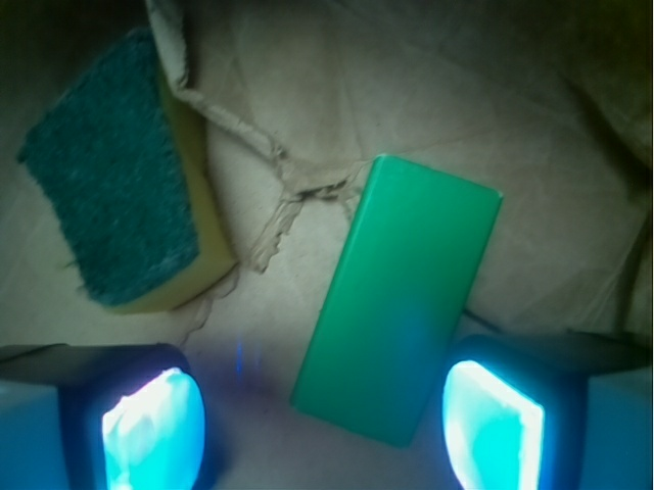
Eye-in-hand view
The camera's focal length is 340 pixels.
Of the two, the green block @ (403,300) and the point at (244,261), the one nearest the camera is the green block @ (403,300).
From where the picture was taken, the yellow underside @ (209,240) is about 0.077 m away.
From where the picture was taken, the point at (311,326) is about 0.088 m away.
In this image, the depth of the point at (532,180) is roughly 0.086 m.
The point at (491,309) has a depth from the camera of 0.082 m.
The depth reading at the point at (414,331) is 0.071 m.
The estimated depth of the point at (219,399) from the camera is 0.088 m.
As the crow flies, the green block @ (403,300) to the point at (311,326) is 0.028 m.
